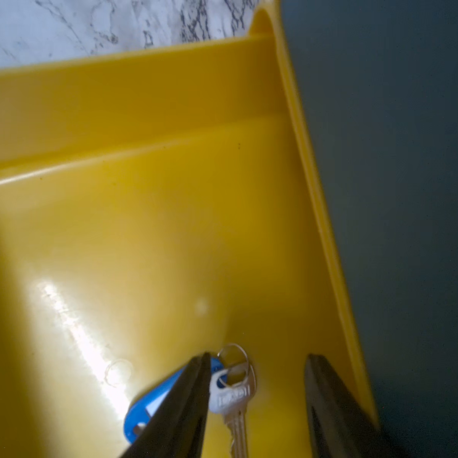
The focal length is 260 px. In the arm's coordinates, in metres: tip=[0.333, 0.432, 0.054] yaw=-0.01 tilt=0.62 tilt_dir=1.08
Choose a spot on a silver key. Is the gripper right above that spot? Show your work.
Silver key: pixel (234, 400)
Where the gripper would land: (229, 340)
Offset right in the image ≈ 0.001 m
Offset up in the image ≈ -0.024 m
Image right, in the arm's axes = (cos(yaw), sin(yaw)) = (cos(-0.01), sin(-0.01)) = (1.000, -0.010)
Image up, in the arm's axes = (-sin(yaw), cos(yaw)) = (0.010, 1.000)
Move = offset right * image right + offset up * image up = 0.001 * (1.000, -0.010) + (-0.024) * (0.010, 1.000) = (0.001, -0.024) m
Goal = tip + move = (0.333, 0.432) + (0.001, -0.024) = (0.334, 0.408) m
Distance to move = sqrt(0.001^2 + (-0.024)^2) = 0.024 m
Lined up (within 0.02 m)? 0.024 >= 0.02, so no
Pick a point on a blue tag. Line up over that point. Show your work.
Blue tag: pixel (141, 414)
Where the gripper would land: (229, 340)
Offset right in the image ≈ -0.041 m
Offset up in the image ≈ -0.026 m
Image right, in the arm's axes = (cos(yaw), sin(yaw)) = (cos(-0.01), sin(-0.01)) = (1.000, -0.010)
Image up, in the arm's axes = (-sin(yaw), cos(yaw)) = (0.010, 1.000)
Move = offset right * image right + offset up * image up = -0.041 * (1.000, -0.010) + (-0.026) * (0.010, 1.000) = (-0.041, -0.026) m
Goal = tip + move = (0.333, 0.432) + (-0.041, -0.026) = (0.292, 0.406) m
Distance to move = sqrt((-0.041)^2 + (-0.026)^2) = 0.049 m
Lined up already (within 0.02 m)? 0.049 >= 0.02, so no
